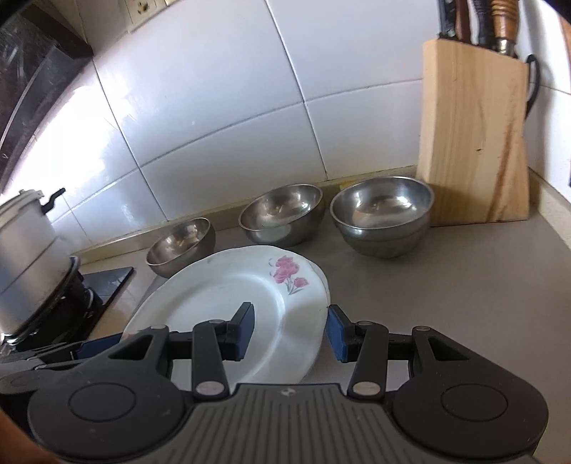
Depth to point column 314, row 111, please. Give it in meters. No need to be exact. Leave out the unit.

0.33

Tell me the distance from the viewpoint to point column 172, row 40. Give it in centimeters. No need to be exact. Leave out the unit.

28

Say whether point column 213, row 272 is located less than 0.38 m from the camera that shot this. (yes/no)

Yes

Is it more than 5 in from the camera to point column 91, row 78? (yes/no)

Yes

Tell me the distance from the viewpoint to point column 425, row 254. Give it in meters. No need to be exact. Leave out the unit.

0.26

